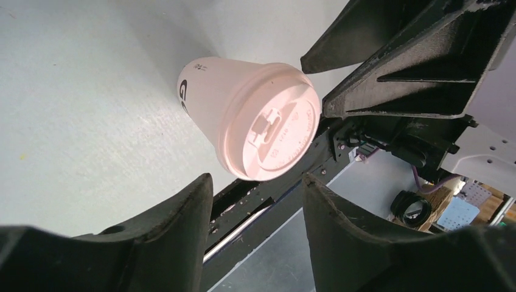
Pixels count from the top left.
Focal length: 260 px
State the lateral offset of the lid with respect to the gripper tips. Measure in centimetres. Use signs: + is right.
=> +1.2
How far forward of the tool tip is the cup, along the tool axis, in centimetres?
=> 4.3
7 cm forward along the gripper axis — would that still leave it short of the lid?
=> nope
The cup sideways from the fingers: how far, in centimetres? Count right as positive.
=> -0.3
